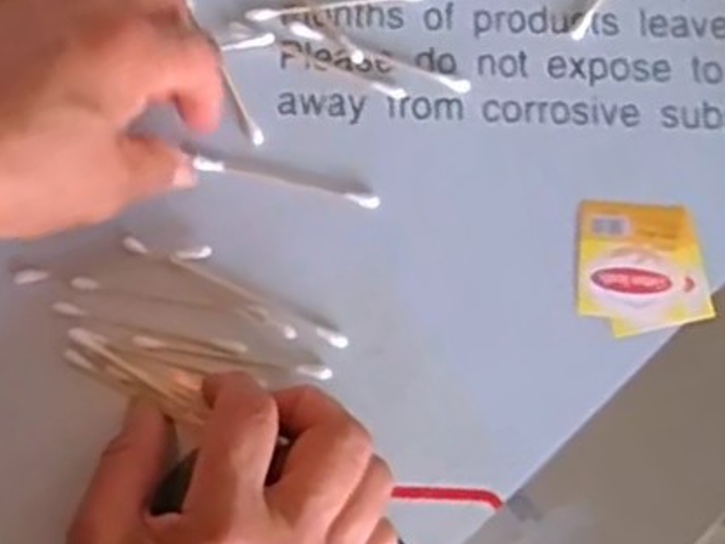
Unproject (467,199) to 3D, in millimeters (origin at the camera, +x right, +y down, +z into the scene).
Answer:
(40, -28, 434)

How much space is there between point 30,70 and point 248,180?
109 mm

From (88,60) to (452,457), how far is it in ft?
0.628

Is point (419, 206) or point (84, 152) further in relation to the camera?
point (419, 206)

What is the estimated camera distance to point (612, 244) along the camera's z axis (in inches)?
17.01

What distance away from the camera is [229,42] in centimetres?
43.4

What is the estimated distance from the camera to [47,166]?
33.9 cm

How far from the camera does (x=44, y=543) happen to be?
16.42 inches

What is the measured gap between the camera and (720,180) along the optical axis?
1.438 ft

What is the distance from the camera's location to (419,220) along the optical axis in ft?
1.418

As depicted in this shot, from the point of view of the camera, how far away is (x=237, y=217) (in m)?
0.426

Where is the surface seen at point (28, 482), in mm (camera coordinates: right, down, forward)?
(-122, 76, 416)

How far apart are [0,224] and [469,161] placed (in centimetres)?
18.2

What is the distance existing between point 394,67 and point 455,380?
123 mm

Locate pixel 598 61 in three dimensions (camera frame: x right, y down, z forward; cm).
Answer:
(9.2, -8.2, 44.5)

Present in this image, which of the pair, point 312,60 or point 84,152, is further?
point 312,60

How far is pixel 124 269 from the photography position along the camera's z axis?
421 mm

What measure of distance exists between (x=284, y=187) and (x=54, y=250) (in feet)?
0.294

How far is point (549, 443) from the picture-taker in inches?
16.56

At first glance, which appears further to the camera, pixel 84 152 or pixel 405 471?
pixel 405 471

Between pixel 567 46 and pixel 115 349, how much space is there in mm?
210
